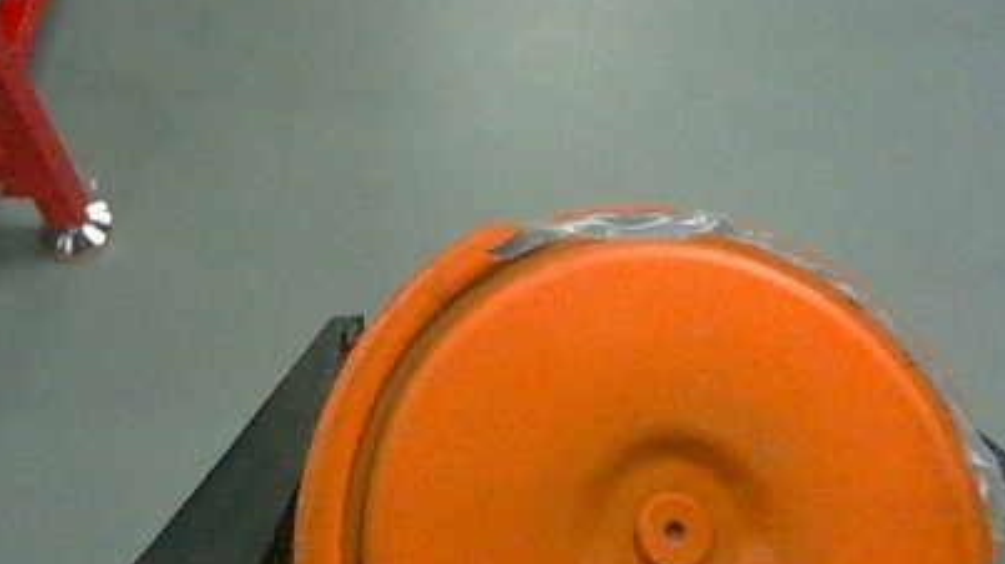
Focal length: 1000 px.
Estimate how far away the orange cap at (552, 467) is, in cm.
6.5
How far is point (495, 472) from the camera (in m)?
0.065
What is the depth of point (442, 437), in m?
0.066
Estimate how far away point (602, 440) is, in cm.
6.5
